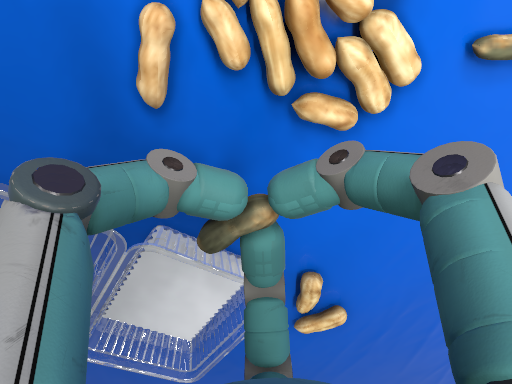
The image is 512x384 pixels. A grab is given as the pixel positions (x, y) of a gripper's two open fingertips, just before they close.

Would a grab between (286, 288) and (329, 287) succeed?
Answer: Yes

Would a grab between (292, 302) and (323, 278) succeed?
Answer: No

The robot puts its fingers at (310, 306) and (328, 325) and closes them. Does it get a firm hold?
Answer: Yes

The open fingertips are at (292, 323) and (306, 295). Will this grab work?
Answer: No

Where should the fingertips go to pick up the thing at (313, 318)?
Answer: [[293, 331], [350, 298]]

